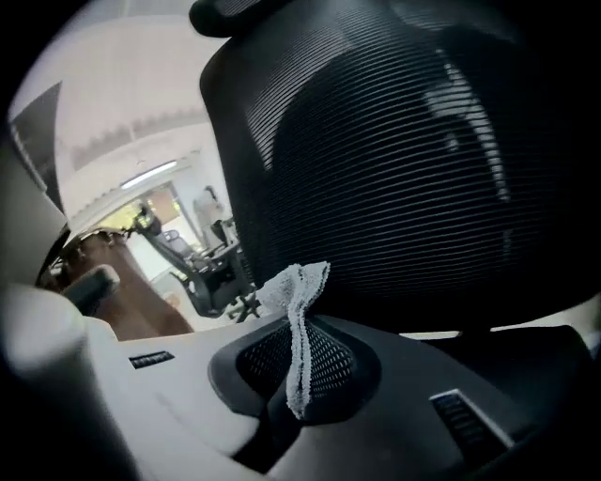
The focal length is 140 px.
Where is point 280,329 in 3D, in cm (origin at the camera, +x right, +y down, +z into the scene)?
(-1.3, 5.9, 8.2)

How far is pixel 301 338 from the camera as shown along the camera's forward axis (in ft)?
0.28

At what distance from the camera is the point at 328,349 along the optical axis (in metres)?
0.07

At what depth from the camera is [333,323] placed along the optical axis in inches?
3.26

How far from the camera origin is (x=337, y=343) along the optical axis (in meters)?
0.07

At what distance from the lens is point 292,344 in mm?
86

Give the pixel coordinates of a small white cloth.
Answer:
[301, 283]

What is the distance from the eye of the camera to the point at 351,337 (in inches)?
2.64

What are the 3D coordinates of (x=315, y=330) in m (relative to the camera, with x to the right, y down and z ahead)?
(0.010, 0.060, 0.083)

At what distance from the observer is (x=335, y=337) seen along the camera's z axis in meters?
0.07

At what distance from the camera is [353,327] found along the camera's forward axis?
0.251 ft
